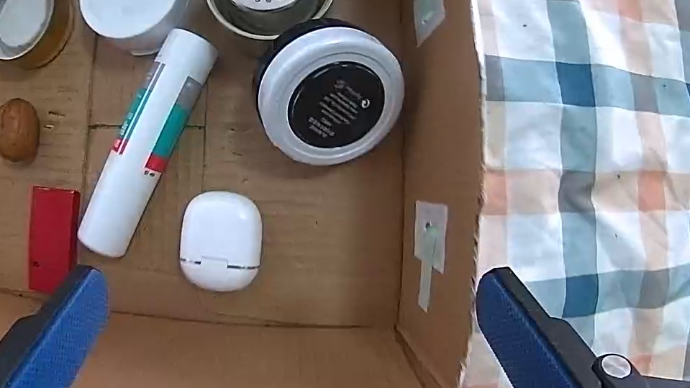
Q: Of the two, the open brown cardboard box and the walnut, which one is farther back?
A: walnut
Q: need distance the walnut at (15, 129) to the red block at (52, 234)
[centimetres] Digits only.
A: 6.5
Q: Camera-to-red block range (centimetres)? Digits only.
A: 22.9
Q: Give the depth of the cloth relative to the camera. [centimetres] Digits only.
A: 22.9
Q: will need to grip the white tube, how wide is it
[centimetres] Digits only.
A: 2.9
